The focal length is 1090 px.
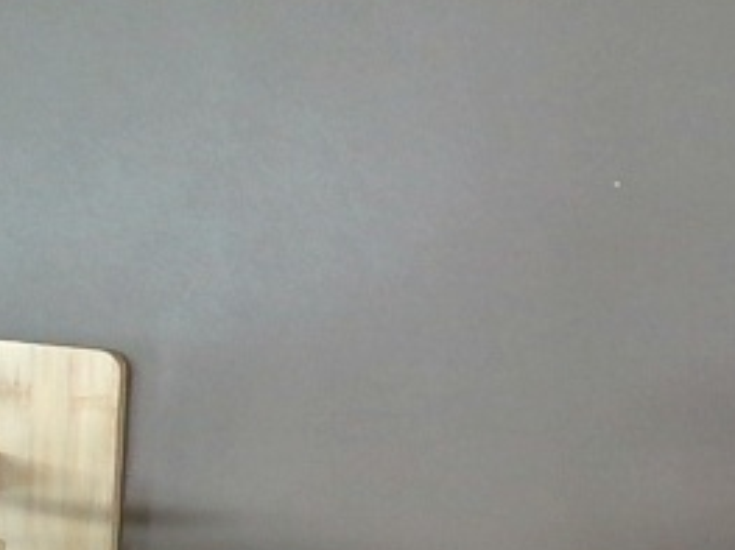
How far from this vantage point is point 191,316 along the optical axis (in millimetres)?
648

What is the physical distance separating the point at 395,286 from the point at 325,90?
0.116 m

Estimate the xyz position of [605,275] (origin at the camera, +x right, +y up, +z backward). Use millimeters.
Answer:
(136, 0, -613)

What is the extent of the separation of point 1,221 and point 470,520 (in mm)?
319

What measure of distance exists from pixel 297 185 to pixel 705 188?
23.2 cm

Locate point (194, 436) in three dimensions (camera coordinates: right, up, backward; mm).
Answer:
(-100, -95, -647)

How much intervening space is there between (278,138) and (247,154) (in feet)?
0.065

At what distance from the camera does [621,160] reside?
0.613 meters

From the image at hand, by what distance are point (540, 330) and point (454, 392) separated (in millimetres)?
61

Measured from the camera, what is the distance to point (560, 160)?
2.030 ft

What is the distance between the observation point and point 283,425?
63.9 centimetres

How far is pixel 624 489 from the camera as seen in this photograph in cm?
60.9

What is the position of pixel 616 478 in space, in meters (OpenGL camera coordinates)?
(0.144, -0.118, -0.610)

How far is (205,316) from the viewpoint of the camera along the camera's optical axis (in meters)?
0.647

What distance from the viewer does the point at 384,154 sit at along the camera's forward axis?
2.077 ft

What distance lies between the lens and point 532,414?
24.32 inches

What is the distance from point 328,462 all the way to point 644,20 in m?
0.309

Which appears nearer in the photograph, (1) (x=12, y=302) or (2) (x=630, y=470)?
(2) (x=630, y=470)

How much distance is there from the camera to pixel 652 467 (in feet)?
1.991
